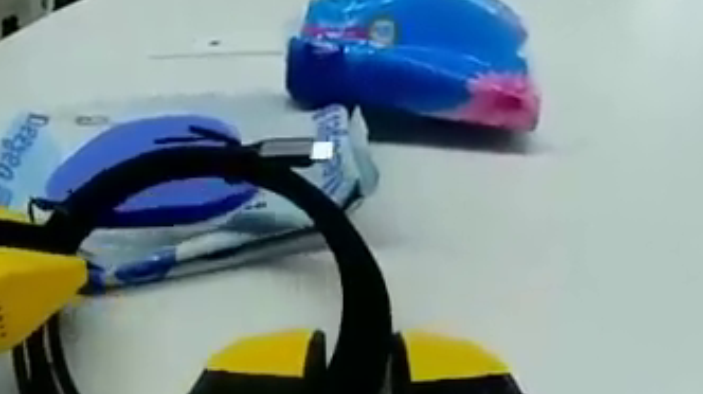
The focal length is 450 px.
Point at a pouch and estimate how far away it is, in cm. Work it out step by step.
Pixel: (413, 60)
Edge pixels: (296, 34), (528, 61)
Size in pixels = √((528 − 296)² + (61 − 34)²) = 234 px
True size ≈ 12.6 cm
Distance from the camera = focal length × true size ÷ size in pixels = 450 × 12.6 ÷ 234 = 24.2 cm
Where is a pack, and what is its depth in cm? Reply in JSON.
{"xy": [187, 200], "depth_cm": 18.1}
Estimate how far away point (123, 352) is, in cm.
13.0
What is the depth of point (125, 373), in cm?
12.2
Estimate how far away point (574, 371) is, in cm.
11.5
